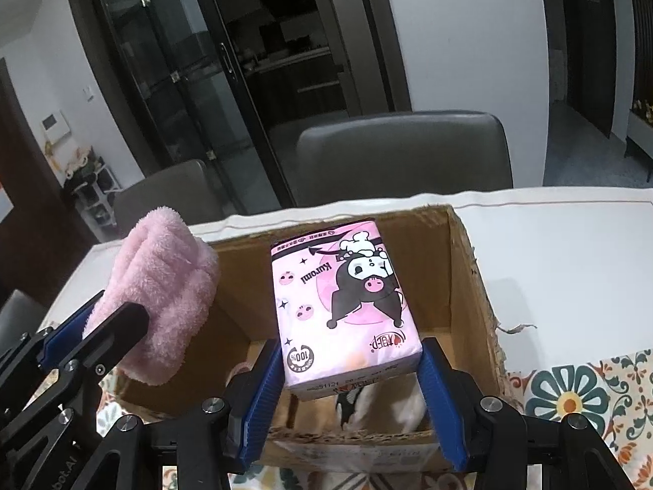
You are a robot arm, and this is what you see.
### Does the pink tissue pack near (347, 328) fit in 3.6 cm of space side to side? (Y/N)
N.

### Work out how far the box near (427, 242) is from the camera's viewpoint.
Around 21.7 cm.

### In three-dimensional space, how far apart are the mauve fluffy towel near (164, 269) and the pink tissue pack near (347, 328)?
Around 9.2 cm.

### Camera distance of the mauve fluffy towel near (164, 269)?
Around 12.9 cm.

